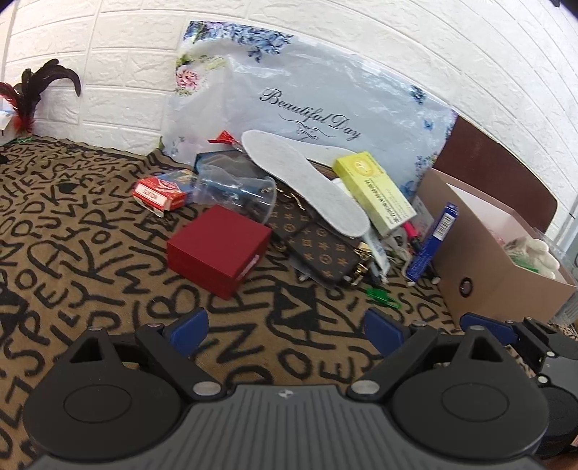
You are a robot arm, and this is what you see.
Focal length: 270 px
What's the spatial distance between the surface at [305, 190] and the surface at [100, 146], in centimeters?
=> around 42.6 centimeters
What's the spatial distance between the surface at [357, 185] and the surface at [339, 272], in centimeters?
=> around 12.6 centimeters
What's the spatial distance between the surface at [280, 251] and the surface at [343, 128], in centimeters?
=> around 24.4 centimeters
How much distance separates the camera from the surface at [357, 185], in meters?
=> around 0.331 meters
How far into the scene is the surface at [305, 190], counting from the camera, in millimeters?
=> around 312 millimeters
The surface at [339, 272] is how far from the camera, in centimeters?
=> around 26.9 centimeters
